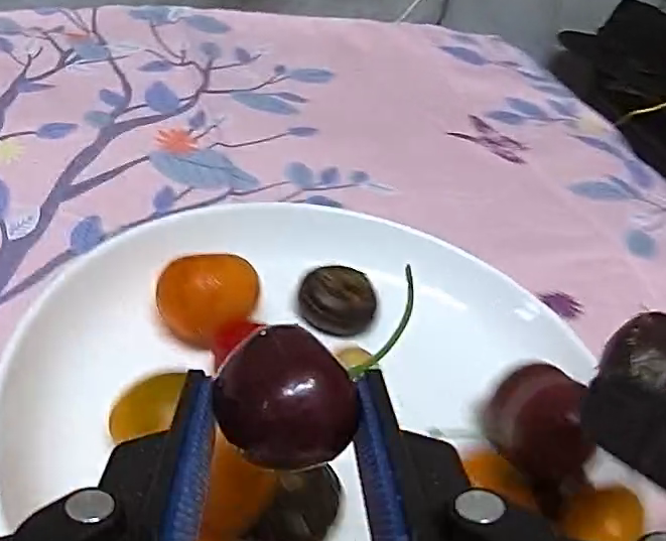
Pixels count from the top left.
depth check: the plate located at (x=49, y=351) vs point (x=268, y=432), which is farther The plate located at (x=49, y=351).
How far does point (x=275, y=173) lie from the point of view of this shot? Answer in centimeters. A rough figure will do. 38 centimetres.
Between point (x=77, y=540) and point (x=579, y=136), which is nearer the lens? Point (x=77, y=540).
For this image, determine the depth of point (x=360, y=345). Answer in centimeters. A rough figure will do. 29 centimetres.
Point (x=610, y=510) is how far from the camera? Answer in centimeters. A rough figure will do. 19 centimetres.
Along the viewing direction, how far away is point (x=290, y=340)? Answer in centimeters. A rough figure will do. 12 centimetres.
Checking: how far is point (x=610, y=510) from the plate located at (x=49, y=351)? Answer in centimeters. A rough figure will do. 21 centimetres.
